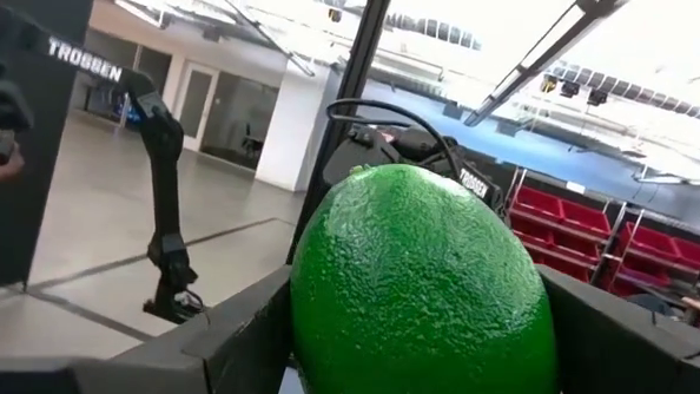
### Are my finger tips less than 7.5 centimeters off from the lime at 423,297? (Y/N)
Y

